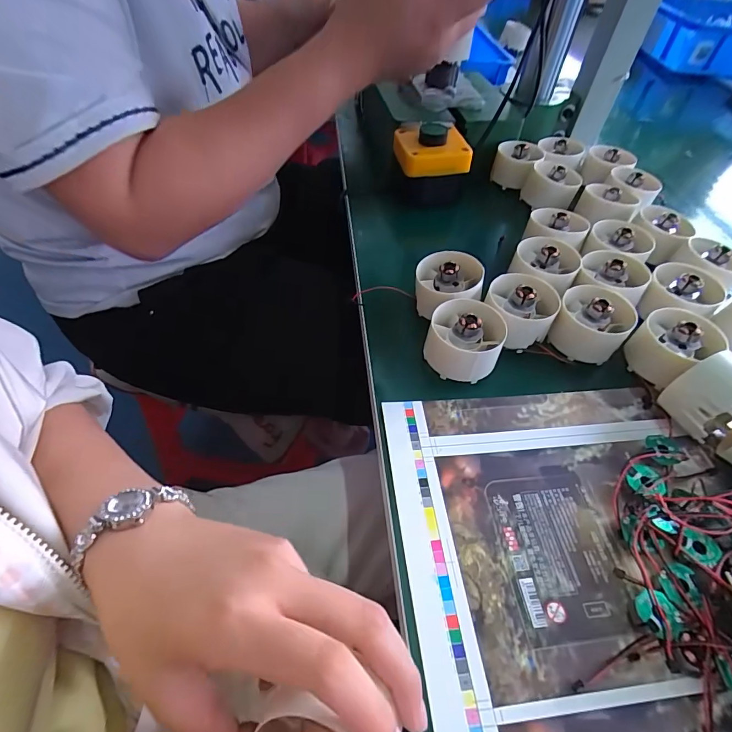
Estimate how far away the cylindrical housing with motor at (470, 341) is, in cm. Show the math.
Edges: (464, 298), (465, 383)
Physical span ≈ 6.0 cm
Span in pixels = √((465 − 464)² + (383 − 298)²) = 85 px
Focal length ≈ 410 px
Distance = focal length × physical span / span in pixels = 410 × 6.0 / 85 = 28.9 cm
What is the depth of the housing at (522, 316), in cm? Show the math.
Edges: (518, 273), (518, 351)
Physical span ≈ 6.0 cm
Span in pixels = 351 − 273 = 78 px
Distance = focal length × physical span / span in pixels = 410 × 6.0 / 78 = 31.5 cm
